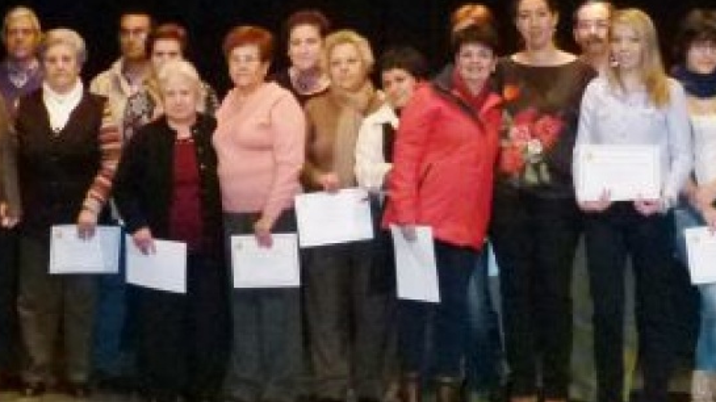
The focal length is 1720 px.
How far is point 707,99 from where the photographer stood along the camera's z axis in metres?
5.43

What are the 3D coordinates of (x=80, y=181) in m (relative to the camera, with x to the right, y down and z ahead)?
(-0.96, -0.07, 5.99)

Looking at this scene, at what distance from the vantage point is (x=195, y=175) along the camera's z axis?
581 centimetres

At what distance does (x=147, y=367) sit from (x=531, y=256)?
141 centimetres

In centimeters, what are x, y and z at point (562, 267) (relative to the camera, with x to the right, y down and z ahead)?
(63, 21, 534)

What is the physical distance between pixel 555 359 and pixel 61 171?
1.85 m

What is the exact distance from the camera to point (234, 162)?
19.0 feet

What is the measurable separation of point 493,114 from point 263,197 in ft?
2.86

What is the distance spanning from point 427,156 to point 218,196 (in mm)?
835

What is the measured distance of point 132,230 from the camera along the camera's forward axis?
19.2 ft

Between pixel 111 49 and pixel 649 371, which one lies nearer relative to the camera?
pixel 649 371

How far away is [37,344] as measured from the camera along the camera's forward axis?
6.01m

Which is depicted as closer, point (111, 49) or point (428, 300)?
point (428, 300)

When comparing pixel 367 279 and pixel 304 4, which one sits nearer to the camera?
pixel 367 279

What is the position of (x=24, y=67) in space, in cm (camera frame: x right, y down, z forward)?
(-123, -49, 636)

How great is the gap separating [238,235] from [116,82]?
44.8 inches

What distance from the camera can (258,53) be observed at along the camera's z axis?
5.78 metres

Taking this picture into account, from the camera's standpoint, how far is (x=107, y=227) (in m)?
5.95

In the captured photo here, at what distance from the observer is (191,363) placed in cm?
592

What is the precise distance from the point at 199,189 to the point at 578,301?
1.33 meters

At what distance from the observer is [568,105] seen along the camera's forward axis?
5366 millimetres
